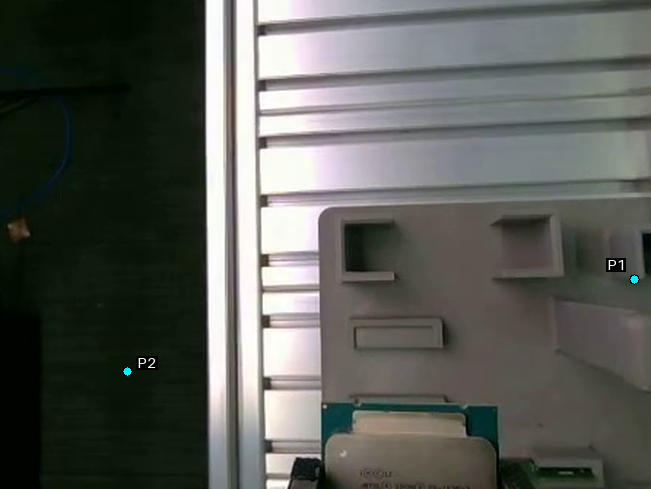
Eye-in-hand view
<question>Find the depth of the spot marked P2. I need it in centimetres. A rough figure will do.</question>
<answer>134 centimeters</answer>
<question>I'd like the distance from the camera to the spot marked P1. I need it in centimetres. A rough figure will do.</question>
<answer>37 centimeters</answer>
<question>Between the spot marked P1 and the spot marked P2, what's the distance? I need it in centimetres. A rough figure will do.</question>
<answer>120 centimeters</answer>
